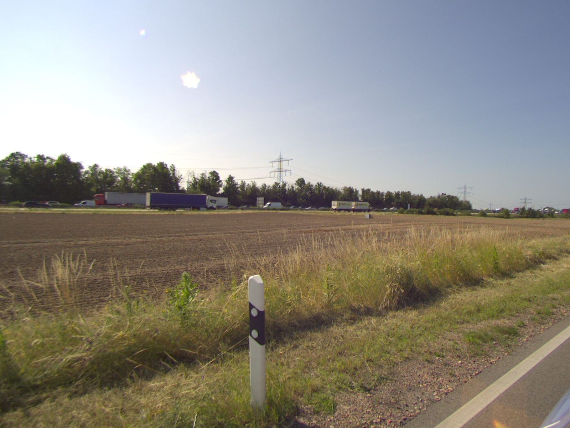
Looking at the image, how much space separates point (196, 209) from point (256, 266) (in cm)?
6954

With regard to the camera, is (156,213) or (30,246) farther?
(156,213)

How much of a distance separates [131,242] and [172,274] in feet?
37.2

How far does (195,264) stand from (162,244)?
26.6 feet

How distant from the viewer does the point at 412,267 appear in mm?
7724

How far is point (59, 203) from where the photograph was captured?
81.6 meters

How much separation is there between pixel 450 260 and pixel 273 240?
15.6 m

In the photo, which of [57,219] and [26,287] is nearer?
[26,287]

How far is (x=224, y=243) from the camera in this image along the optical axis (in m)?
21.0

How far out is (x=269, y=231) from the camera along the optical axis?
97.0 feet

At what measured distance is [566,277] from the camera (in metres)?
8.43

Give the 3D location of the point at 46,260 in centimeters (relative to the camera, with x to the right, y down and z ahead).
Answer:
(-928, 173, 1427)

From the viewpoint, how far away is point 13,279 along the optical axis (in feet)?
34.9

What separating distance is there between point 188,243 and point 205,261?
800 centimetres

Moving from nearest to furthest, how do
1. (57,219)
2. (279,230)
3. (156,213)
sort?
(279,230)
(57,219)
(156,213)

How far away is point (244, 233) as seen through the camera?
27941 mm

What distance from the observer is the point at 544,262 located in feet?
37.6

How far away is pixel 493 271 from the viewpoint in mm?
9327

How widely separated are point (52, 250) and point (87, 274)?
26.7ft

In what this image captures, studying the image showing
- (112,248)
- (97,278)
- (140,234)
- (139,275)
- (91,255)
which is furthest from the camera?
(140,234)

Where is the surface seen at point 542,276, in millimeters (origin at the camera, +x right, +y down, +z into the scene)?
(6723, 1571, 8964)

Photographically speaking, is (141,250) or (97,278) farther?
(141,250)

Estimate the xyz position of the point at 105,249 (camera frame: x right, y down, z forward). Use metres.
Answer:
(-8.69, 1.67, 17.61)
